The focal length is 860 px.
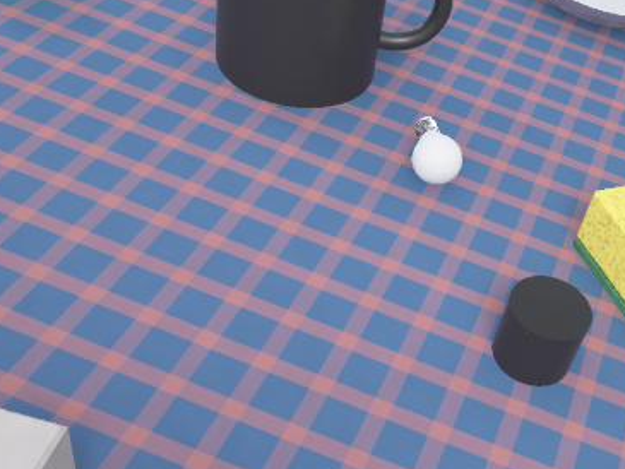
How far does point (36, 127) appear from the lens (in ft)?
1.402

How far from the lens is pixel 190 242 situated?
1.257 feet

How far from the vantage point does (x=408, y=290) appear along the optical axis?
0.374 m

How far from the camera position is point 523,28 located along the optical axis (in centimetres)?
54.9

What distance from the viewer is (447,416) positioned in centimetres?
32.8

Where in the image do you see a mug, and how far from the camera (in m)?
(303, 7), 0.420 m

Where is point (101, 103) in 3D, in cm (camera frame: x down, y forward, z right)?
(-6.3, 44.5, -9.9)

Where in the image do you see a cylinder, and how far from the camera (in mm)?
(541, 331), 323 mm

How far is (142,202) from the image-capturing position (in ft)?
1.305

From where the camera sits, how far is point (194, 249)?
1.248ft

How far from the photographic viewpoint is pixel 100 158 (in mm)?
416

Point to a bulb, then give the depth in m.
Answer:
(435, 153), 0.410 m
